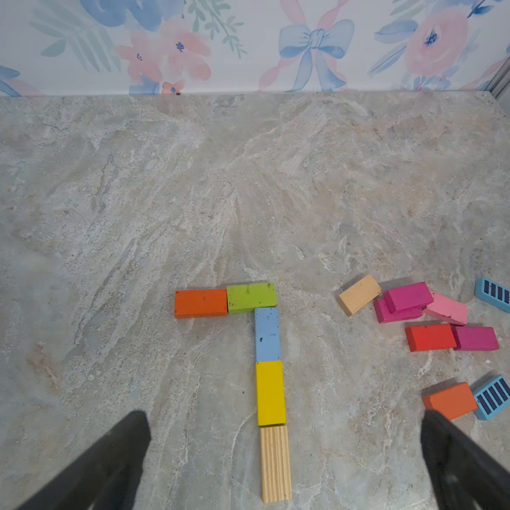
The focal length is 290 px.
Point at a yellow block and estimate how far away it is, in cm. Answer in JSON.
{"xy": [270, 392], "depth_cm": 31.6}
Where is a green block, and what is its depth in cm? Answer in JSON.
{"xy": [251, 296], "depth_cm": 35.9}
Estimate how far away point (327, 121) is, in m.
0.555
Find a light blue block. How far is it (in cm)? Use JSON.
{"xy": [267, 334], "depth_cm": 34.3}
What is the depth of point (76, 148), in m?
0.424
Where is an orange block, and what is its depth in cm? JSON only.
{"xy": [199, 302], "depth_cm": 34.5}
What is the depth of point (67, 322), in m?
0.324
